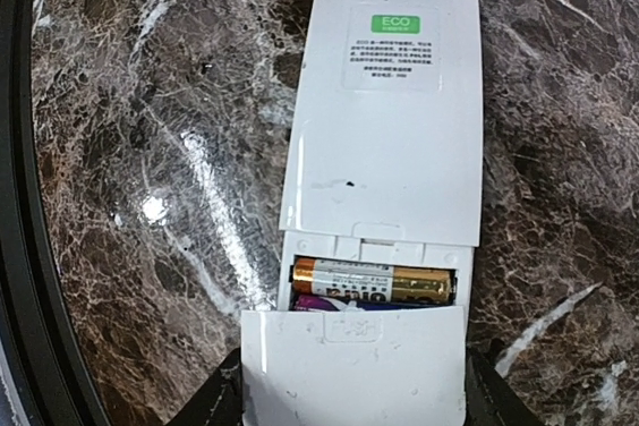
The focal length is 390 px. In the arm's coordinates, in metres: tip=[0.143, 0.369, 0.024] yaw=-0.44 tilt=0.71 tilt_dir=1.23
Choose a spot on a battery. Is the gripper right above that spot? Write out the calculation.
Battery: pixel (366, 282)
Where the gripper would land: (353, 367)
Offset right in the picture ≈ 0.004 m
Offset up in the picture ≈ 0.023 m
Picture right, in the arm's axes = (cos(yaw), sin(yaw)) = (cos(-0.44), sin(-0.44)) = (0.905, -0.426)
Picture up, in the arm's axes = (-sin(yaw), cos(yaw)) = (0.426, 0.905)
Move = offset right × picture right + offset up × picture up = 0.004 × (0.905, -0.426) + 0.023 × (0.426, 0.905) = (0.013, 0.019) m
Goal = tip + move = (0.143, 0.369) + (0.013, 0.019) = (0.156, 0.388) m
Length of the move = √(0.013² + 0.019²) = 0.023 m
Lined up (within 0.02 m)? 0.023 ≥ 0.02, so no
